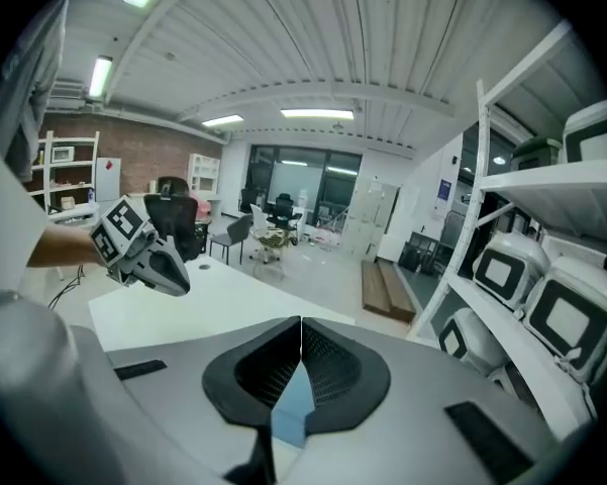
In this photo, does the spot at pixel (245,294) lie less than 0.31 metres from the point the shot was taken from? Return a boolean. false
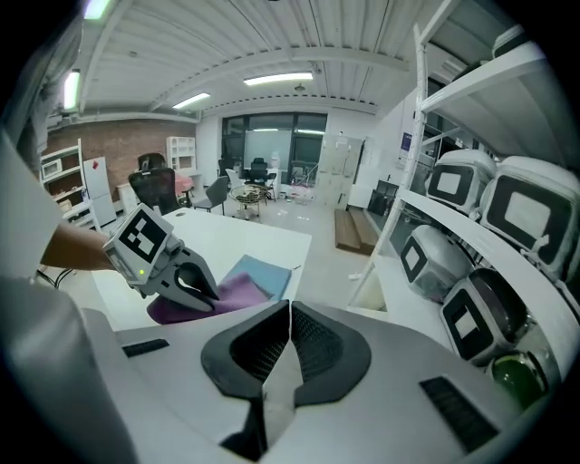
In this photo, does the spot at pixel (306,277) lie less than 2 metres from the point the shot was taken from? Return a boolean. true
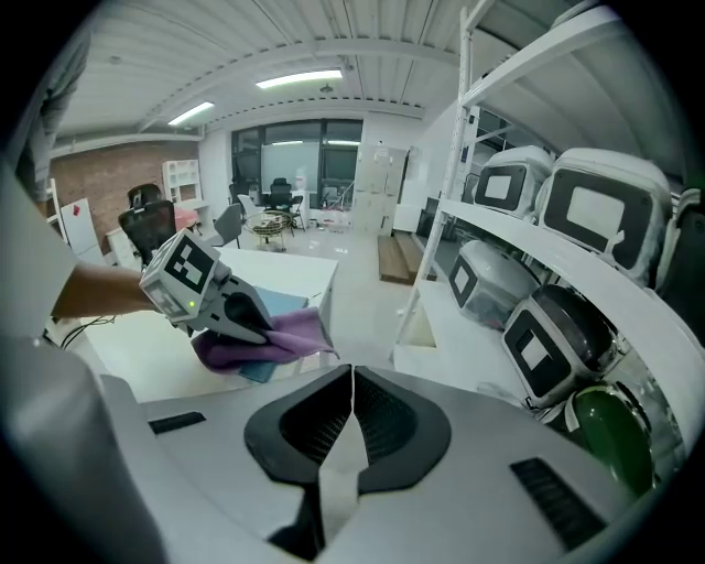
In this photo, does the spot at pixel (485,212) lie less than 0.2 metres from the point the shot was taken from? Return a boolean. false
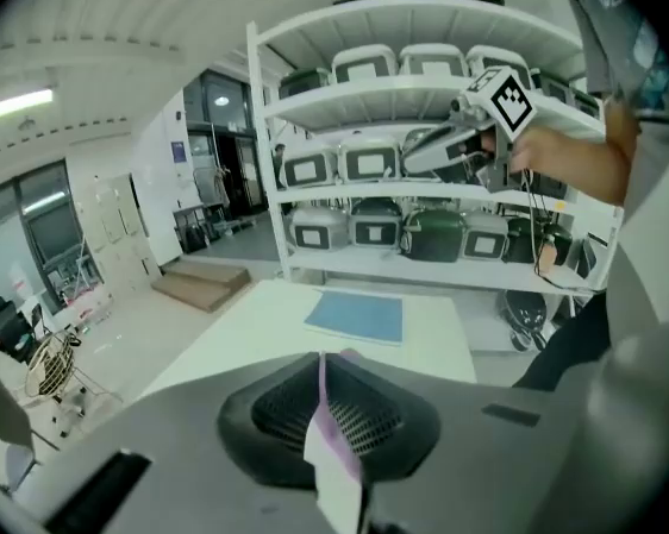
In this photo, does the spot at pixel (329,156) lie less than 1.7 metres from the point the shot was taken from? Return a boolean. true
